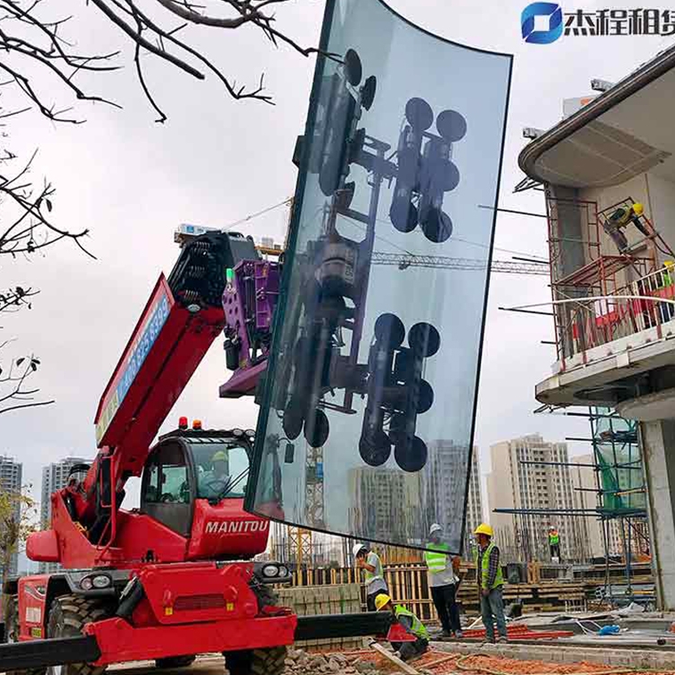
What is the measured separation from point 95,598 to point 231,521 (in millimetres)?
1447

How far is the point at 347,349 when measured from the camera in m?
4.42

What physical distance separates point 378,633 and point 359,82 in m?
6.35

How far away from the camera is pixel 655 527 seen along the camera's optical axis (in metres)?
18.9

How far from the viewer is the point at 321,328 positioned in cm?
446

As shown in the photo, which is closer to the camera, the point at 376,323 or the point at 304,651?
the point at 376,323

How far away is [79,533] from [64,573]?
0.93 m

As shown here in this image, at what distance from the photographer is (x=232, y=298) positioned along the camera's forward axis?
816cm

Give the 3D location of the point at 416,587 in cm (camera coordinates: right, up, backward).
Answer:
(171, -541, -1943)

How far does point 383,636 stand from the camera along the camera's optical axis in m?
10.0

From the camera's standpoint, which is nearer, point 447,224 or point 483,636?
point 447,224

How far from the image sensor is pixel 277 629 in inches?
331

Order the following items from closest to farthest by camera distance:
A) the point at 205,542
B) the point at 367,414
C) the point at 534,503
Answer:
the point at 367,414, the point at 205,542, the point at 534,503

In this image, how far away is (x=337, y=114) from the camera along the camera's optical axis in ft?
14.9

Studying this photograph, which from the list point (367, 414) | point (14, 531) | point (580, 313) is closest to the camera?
point (367, 414)

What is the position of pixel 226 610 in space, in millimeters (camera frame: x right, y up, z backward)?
(-1029, -2533, -8319)

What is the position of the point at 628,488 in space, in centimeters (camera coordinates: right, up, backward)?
(826, -429, -2546)

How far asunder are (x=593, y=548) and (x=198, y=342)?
48.9 m

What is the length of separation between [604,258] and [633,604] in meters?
7.40

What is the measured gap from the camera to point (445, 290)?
182 inches

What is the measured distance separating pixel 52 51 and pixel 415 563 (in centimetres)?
1843

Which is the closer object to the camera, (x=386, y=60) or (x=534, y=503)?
(x=386, y=60)

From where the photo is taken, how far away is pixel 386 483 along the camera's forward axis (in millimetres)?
4380
